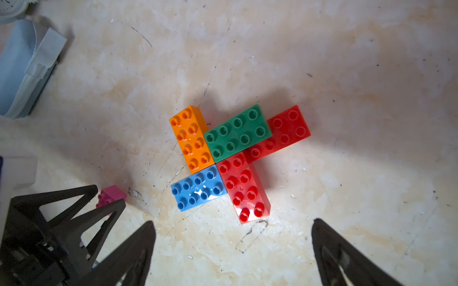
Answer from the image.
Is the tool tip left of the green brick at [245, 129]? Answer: Yes
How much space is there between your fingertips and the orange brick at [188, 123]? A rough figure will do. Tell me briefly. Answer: 11 centimetres away.
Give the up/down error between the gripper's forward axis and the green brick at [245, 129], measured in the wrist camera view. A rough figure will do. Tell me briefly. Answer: Approximately 3 centimetres up.
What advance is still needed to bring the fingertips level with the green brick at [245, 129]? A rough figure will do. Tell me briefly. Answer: Close to 8 centimetres.
